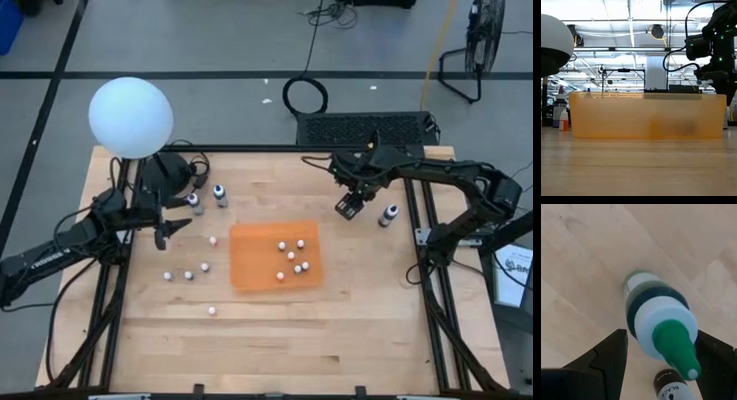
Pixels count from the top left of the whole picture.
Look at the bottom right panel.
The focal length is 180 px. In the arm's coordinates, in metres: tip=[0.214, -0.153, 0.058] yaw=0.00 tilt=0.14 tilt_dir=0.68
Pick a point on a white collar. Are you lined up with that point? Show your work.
White collar: at (653, 326)
Where the gripper would land: (656, 332)
Offset right in the picture ≈ -0.007 m
Offset up in the picture ≈ 0.016 m
Picture right, in the arm's axes = (cos(yaw), sin(yaw)) = (cos(0.00), sin(0.00)) = (1.000, 0.000)
Picture up, in the arm's axes = (-sin(yaw), cos(yaw)) = (0.000, 1.000)
Move = offset right × picture right + offset up × picture up = -0.007 × (1.000, 0.000) + 0.016 × (0.000, 1.000) = (-0.007, 0.016) m
Target = tip + move = (0.214, -0.153) + (-0.007, 0.016) = (0.207, -0.137) m
Distance to move = √((-0.007)² + 0.016²) = 0.017 m
Lined up (within 0.02 m)? 0.017 < 0.02, so yes
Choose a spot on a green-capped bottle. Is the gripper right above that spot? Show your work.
Green-capped bottle: at (656, 310)
Where the gripper would land: (656, 332)
Offset right in the picture ≈ -0.006 m
Offset up in the picture ≈ 0.024 m
Picture right, in the arm's axes = (cos(yaw), sin(yaw)) = (cos(0.00), sin(0.00)) = (1.000, 0.000)
Picture up, in the arm's axes = (-sin(yaw), cos(yaw)) = (0.000, 1.000)
Move = offset right × picture right + offset up × picture up = -0.006 × (1.000, 0.000) + 0.024 × (0.000, 1.000) = (-0.006, 0.024) m
Target = tip + move = (0.214, -0.153) + (-0.006, 0.024) = (0.208, -0.129) m
Distance to move = √((-0.006)² + 0.024²) = 0.025 m
Lined up (within 0.02 m)? 0.025 ≥ 0.02, so no
